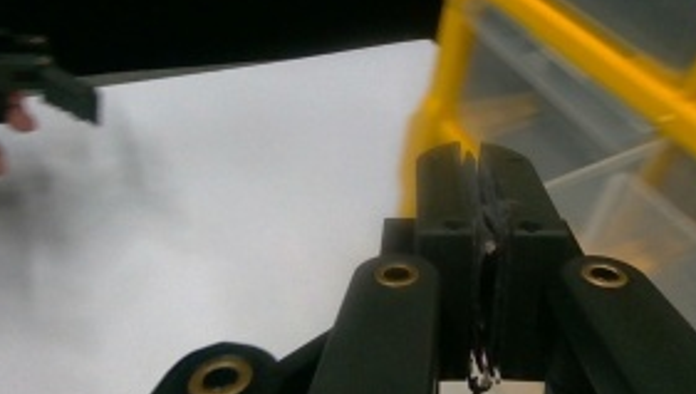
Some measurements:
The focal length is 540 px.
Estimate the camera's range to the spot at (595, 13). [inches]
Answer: 7.8 inches.
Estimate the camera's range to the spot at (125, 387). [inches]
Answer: 12.5 inches.
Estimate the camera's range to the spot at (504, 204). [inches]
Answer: 3.3 inches.
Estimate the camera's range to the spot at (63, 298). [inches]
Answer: 14.0 inches.
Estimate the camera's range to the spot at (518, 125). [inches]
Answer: 10.2 inches.
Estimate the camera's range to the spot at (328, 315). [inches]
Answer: 14.0 inches.
